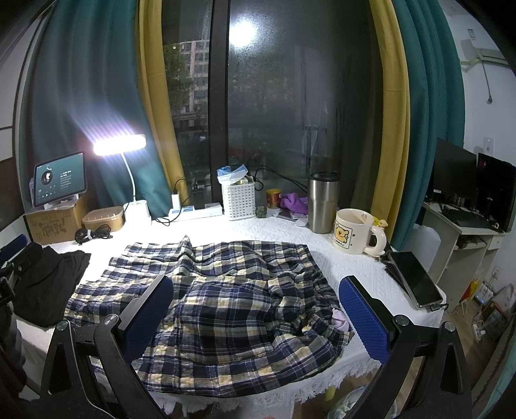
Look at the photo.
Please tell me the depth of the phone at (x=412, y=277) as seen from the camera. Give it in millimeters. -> 298
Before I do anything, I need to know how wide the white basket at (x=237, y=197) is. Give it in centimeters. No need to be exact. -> 10
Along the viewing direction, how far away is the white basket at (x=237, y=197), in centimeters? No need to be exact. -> 62
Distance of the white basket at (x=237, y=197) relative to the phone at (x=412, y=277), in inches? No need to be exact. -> 21
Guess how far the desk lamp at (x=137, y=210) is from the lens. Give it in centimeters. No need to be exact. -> 60
